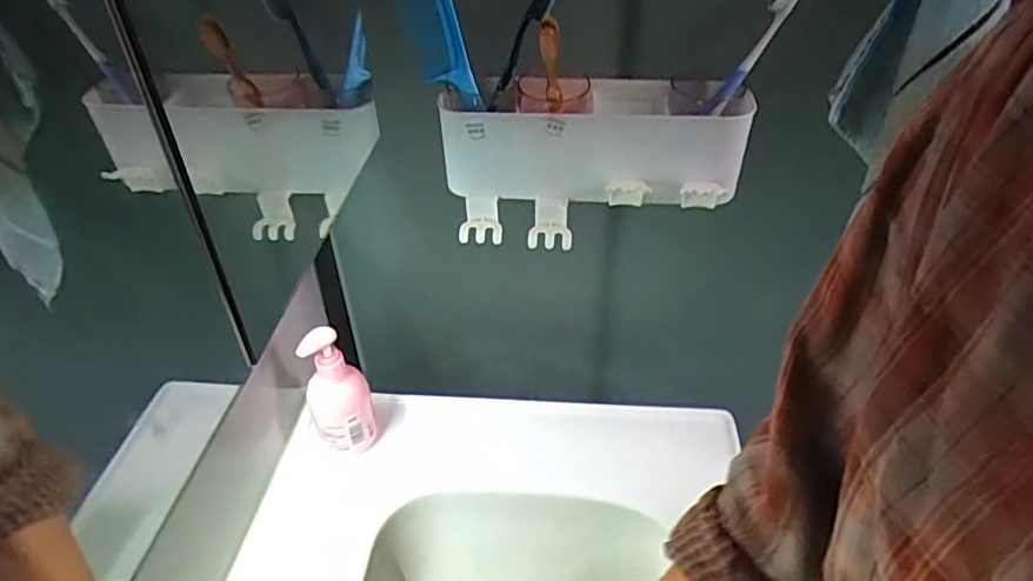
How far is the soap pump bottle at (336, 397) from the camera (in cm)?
68.4
